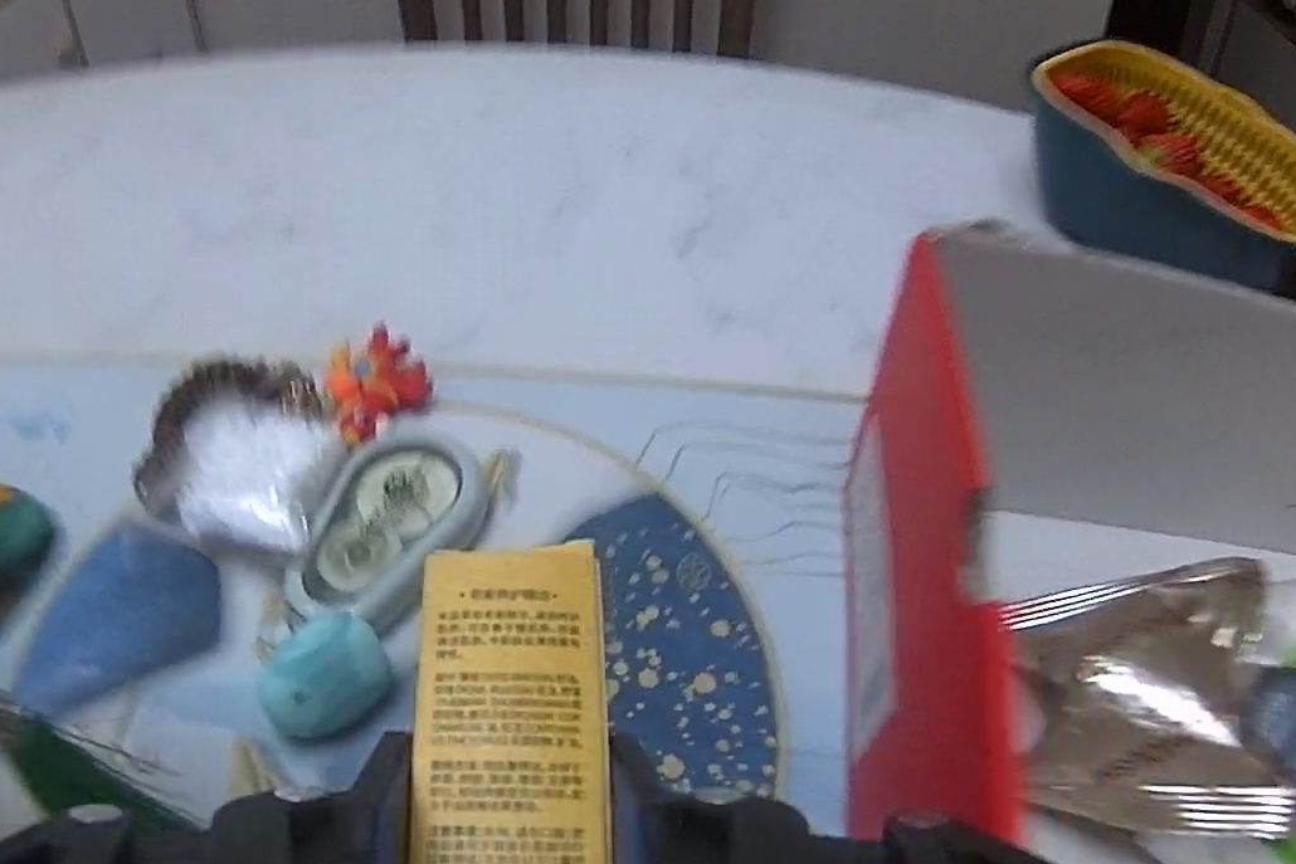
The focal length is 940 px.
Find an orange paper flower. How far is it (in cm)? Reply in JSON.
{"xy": [376, 384], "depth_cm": 34.6}
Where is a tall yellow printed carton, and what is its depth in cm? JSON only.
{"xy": [508, 748], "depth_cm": 13.5}
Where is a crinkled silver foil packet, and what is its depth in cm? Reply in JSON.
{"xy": [1153, 698], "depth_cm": 20.6}
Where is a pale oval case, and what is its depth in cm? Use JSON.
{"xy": [395, 522], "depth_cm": 30.3}
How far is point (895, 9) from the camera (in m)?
1.047
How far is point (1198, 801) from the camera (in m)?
0.192
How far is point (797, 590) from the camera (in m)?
0.296
